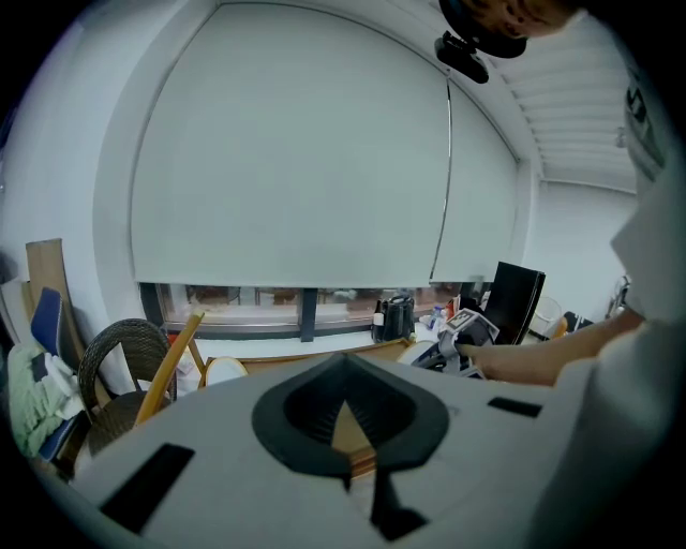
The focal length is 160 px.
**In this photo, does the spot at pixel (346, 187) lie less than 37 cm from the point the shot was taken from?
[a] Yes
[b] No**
b

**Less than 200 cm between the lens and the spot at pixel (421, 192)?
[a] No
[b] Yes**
b

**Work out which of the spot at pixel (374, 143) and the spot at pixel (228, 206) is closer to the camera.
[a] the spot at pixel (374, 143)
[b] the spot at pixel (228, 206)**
b

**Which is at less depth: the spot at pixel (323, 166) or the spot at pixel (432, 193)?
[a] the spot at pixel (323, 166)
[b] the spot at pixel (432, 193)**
a

